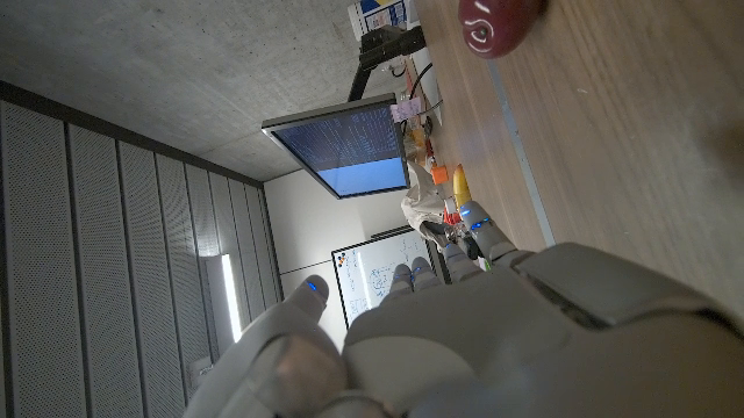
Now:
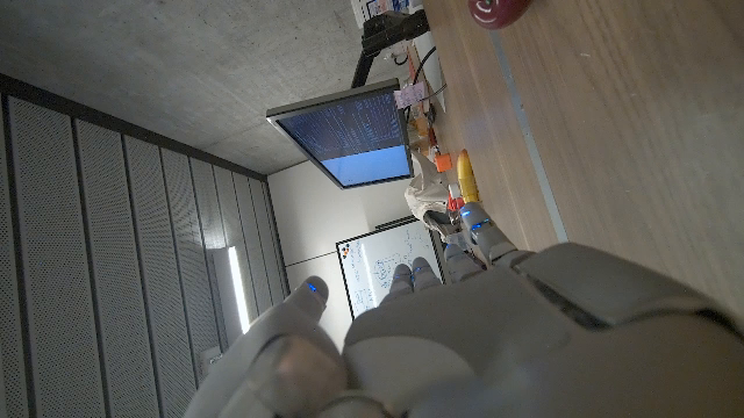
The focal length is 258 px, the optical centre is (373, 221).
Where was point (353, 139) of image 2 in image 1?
[350, 151]
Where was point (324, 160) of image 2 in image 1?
[320, 171]
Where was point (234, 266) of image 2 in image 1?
[227, 274]
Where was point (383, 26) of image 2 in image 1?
[380, 40]
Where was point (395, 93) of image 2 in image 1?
[392, 107]
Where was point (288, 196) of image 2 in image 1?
[285, 204]
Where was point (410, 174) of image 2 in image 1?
[407, 186]
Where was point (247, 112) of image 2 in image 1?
[244, 119]
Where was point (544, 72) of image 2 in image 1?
[540, 102]
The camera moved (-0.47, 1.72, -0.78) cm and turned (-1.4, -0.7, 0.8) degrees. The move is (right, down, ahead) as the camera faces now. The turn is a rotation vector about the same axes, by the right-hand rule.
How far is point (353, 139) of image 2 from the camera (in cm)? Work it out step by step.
Same point in image 1: (350, 151)
Lens distortion: small
Without the rotation = (350, 151) rotated by (1.4, 0.7, -0.8) degrees = (352, 145)
Disparity in y = 145 − 139 = 6 px, too small to triangulate
Estimated depth ≈ 84.9 cm
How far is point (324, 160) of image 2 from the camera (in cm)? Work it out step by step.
Same point in image 1: (320, 171)
Lens distortion: small
Without the rotation = (320, 171) rotated by (1.4, 0.7, -0.8) degrees = (322, 165)
Disparity in y = 165 − 160 = 5 px, too small to triangulate
Estimated depth ≈ 96.8 cm
